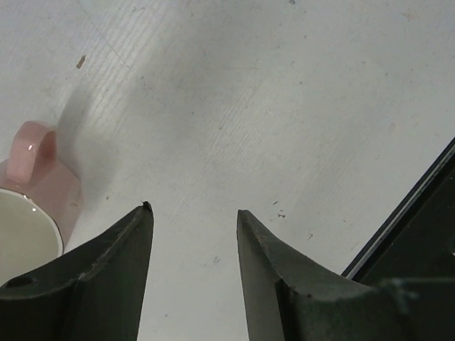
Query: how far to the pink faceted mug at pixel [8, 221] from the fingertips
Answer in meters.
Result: It's 0.138 m.
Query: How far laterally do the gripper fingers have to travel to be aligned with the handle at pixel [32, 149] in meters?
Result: Looks like 0.101 m left.
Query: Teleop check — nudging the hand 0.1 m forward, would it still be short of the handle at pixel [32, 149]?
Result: no
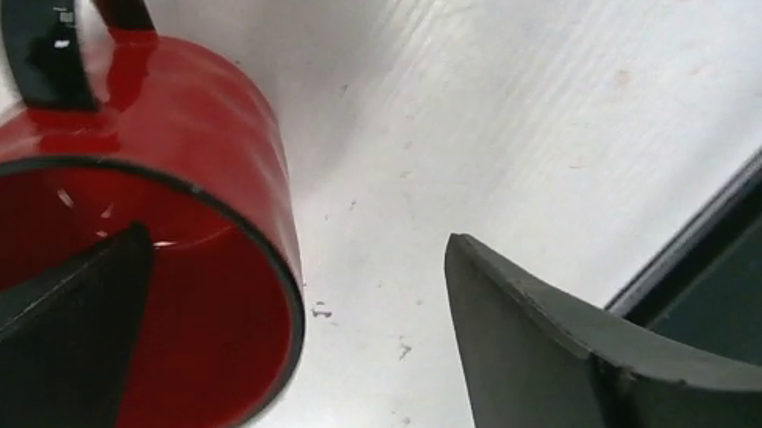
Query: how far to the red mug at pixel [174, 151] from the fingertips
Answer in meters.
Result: It's 0.044 m.
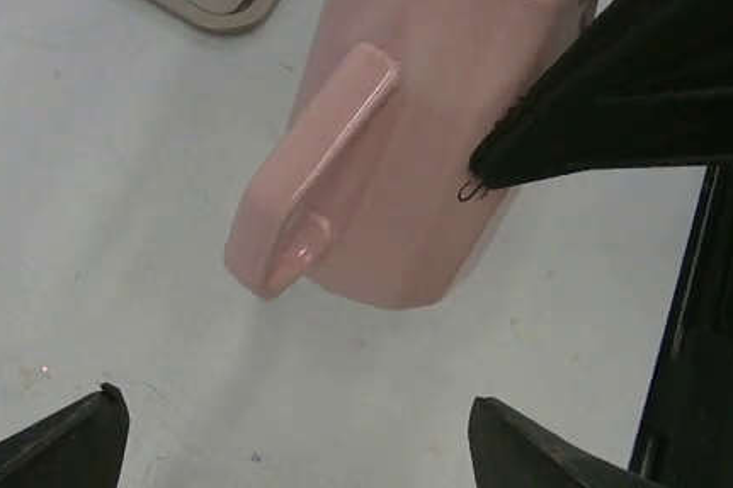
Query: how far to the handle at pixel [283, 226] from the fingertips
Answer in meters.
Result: It's 0.052 m.
